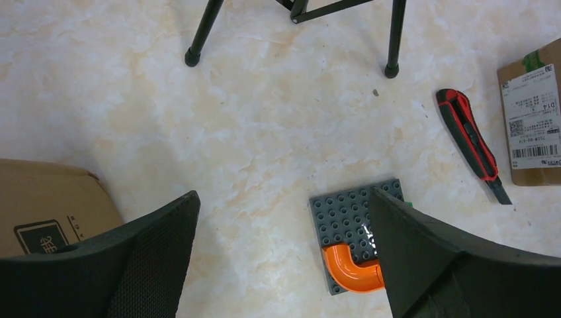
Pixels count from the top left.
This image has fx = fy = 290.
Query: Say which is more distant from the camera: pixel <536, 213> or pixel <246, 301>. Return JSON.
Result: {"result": "pixel <536, 213>"}
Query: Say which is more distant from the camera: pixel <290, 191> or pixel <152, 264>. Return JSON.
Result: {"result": "pixel <290, 191>"}
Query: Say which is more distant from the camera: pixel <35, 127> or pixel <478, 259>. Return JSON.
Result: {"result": "pixel <35, 127>"}
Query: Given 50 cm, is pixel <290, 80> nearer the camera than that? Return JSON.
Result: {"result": true}
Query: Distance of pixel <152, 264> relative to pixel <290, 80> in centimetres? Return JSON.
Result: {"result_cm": 33.7}
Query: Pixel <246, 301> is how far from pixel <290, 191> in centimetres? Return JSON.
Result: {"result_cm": 15.2}
